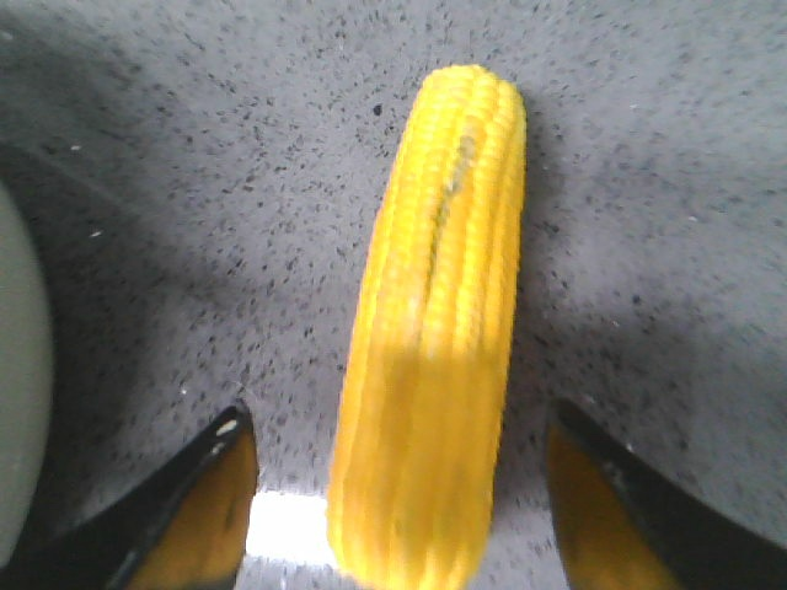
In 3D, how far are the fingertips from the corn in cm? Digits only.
5.2
